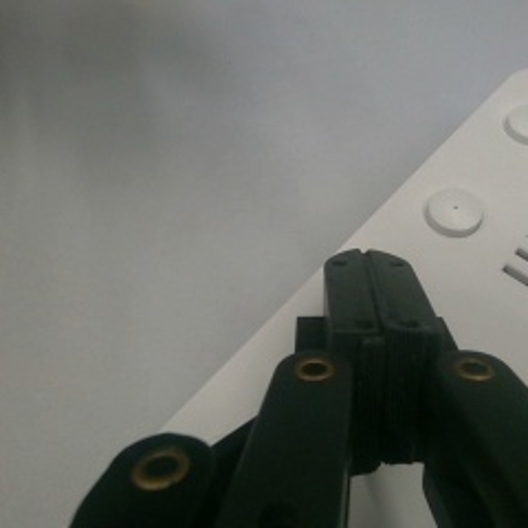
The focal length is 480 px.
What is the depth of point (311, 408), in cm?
6.1
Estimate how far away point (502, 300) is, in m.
0.115
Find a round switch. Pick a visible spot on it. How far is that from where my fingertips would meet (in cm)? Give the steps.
Where the fingertips would meet: at (347, 291), depth ≈ 11.2 cm
Round switch: at (454, 212), depth ≈ 12.7 cm
Forward = object depth - fingertip depth = 12.7 - 11.2 = 1.5 cm
Right of the fingertips ≈ 3.0 cm
Down from the fingertips ≈ -2.0 cm
Total distance = sqrt(forward^2 + right^2 + down^2) = sqrt(1.5^2 + 3.0^2 + (-2.0)^2) = 3.9 cm
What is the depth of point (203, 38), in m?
0.228
